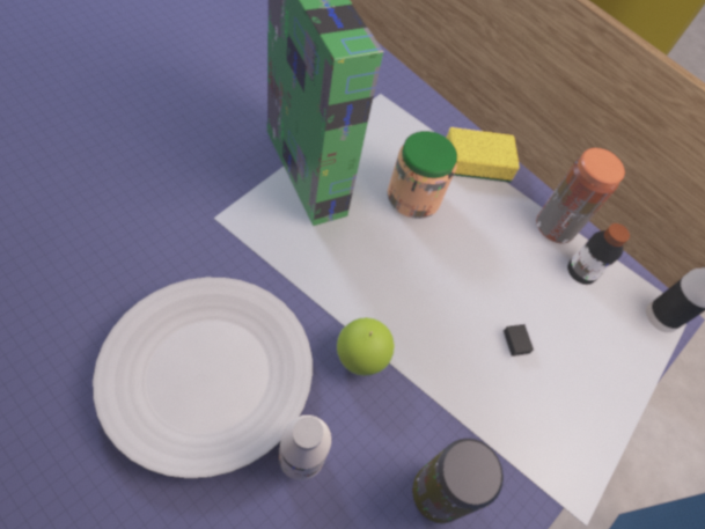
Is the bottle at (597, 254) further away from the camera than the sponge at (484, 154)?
no
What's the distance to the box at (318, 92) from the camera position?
61.8 centimetres
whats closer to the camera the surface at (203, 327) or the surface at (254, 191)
the surface at (203, 327)
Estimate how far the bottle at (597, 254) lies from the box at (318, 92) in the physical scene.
43.9 centimetres
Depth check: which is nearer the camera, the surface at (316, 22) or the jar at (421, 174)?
the surface at (316, 22)
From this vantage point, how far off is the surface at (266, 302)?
71.1 centimetres
